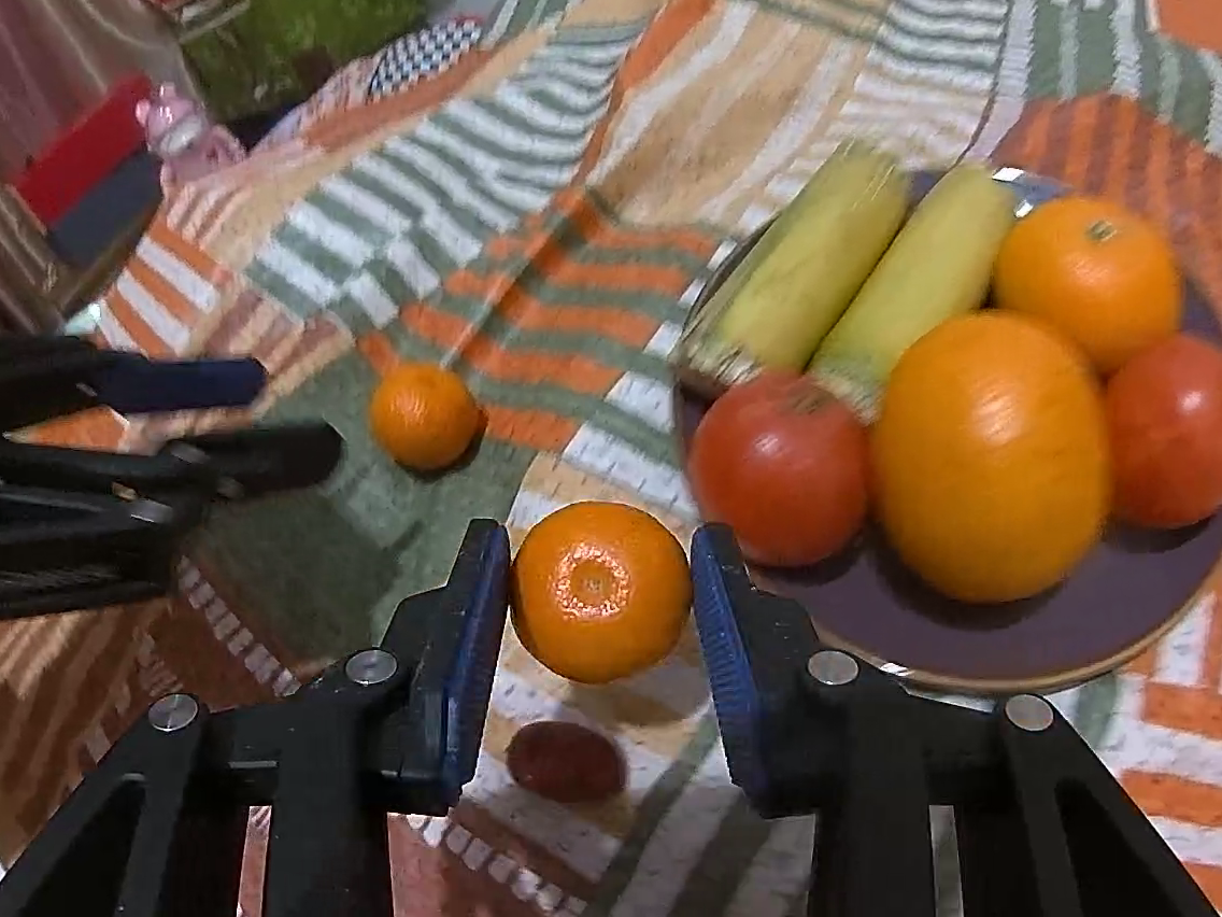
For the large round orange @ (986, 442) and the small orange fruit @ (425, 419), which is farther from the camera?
the small orange fruit
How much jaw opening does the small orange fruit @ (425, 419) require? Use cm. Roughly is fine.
about 4 cm
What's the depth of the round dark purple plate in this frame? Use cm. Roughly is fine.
about 12 cm
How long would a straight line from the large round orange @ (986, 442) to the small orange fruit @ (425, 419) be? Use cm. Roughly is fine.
about 17 cm
